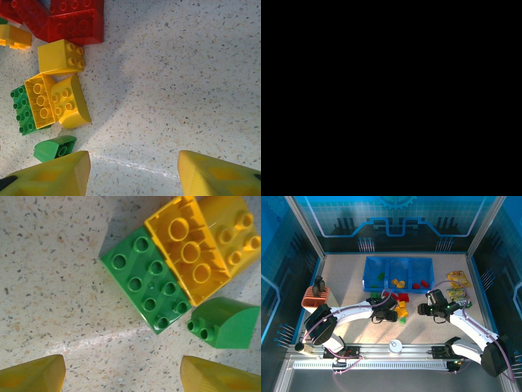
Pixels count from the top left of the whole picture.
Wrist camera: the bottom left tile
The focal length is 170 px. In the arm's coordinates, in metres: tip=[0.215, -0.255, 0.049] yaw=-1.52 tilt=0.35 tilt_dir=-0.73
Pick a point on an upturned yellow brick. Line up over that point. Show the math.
Upturned yellow brick: pixel (186, 253)
Spot straight below the gripper: (109, 336)
Offset right in the picture: about 0.046 m
Offset up in the picture: about 0.060 m
Picture right, in the arm's axes = (cos(yaw), sin(yaw)) = (cos(-1.52), sin(-1.52)) = (0.051, -0.999)
Picture up, in the arm's axes = (-sin(yaw), cos(yaw)) = (0.999, 0.051)
Move = offset right * picture right + offset up * picture up = 0.046 * (0.051, -0.999) + 0.060 * (0.999, 0.051) = (0.062, -0.043) m
Target = tip + move = (0.215, -0.255) + (0.062, -0.043) = (0.277, -0.298) m
Length of the move = sqrt(0.062^2 + (-0.043)^2) = 0.075 m
Lined up already (within 0.02 m)? 0.075 >= 0.02, so no
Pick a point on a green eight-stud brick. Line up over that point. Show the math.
Green eight-stud brick: pixel (148, 297)
Spot straight below the gripper: (109, 336)
Offset right in the picture: about 0.021 m
Offset up in the picture: about 0.034 m
Picture right, in the arm's axes = (cos(yaw), sin(yaw)) = (cos(-1.52), sin(-1.52)) = (0.051, -0.999)
Picture up, in the arm's axes = (-sin(yaw), cos(yaw)) = (0.999, 0.051)
Move = offset right * picture right + offset up * picture up = 0.021 * (0.051, -0.999) + 0.034 * (0.999, 0.051) = (0.035, -0.019) m
Target = tip + move = (0.215, -0.255) + (0.035, -0.019) = (0.250, -0.274) m
Length of the move = sqrt(0.035^2 + (-0.019)^2) = 0.040 m
Lined up already (within 0.02 m)? 0.040 >= 0.02, so no
